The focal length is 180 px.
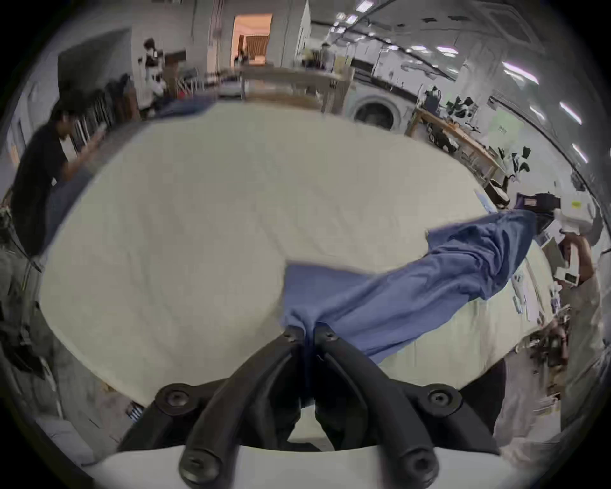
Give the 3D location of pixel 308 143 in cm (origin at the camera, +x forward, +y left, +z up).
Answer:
(54.2, -1.0, 33.6)

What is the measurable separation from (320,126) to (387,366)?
83.3cm

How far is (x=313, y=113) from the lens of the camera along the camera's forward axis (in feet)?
2.549

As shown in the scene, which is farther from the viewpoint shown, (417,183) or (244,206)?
(417,183)

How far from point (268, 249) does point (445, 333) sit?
1.319ft

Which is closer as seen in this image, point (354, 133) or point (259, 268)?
point (259, 268)

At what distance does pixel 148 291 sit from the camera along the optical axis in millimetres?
218

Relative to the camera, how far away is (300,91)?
1.535m

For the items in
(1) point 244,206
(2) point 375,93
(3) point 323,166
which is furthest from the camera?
(2) point 375,93

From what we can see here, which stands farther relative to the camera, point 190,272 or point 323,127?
point 323,127

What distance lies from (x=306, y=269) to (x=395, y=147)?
30.38 inches

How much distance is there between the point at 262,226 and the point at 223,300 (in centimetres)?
15.0

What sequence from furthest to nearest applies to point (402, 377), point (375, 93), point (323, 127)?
point (375, 93)
point (323, 127)
point (402, 377)

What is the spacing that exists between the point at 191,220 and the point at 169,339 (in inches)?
8.60

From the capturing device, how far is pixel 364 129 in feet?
2.522

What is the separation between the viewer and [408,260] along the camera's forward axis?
1.182 ft

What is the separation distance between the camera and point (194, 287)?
9.67 inches

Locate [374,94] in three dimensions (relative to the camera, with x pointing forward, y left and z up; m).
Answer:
(1.025, -0.533, 1.169)

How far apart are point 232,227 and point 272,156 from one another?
10.34 inches

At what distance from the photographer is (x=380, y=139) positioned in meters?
0.723

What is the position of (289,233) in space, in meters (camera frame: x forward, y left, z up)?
(0.334, 0.031, 0.022)

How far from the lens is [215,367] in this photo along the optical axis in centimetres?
19.6

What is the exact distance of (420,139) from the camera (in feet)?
10.649
